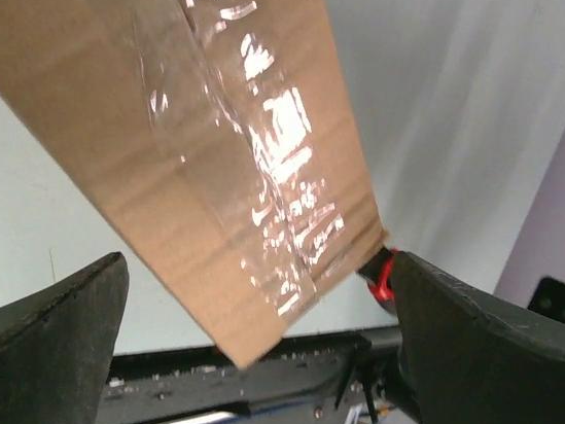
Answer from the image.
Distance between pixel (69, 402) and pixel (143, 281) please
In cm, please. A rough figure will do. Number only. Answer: 19
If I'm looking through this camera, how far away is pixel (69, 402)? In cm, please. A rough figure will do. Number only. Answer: 10
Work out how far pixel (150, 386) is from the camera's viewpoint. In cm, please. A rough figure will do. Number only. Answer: 32
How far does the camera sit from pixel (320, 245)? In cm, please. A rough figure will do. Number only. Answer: 19
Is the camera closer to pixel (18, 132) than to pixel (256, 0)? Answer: no
